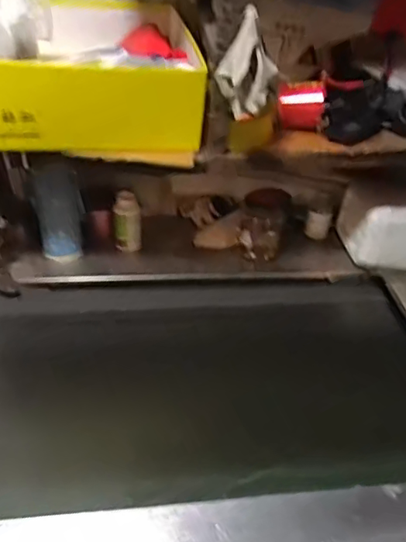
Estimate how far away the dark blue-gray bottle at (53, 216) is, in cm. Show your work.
Opposite edges: (49, 157), (66, 262)
True size ≈ 18.8 cm
Size in pixels = √((66 - 49)² + (262 - 157)²) = 106 px
Focal length ≈ 560 px
Distance = focal length × true size / size in pixels = 560 × 18.8 / 106 = 99.3 cm
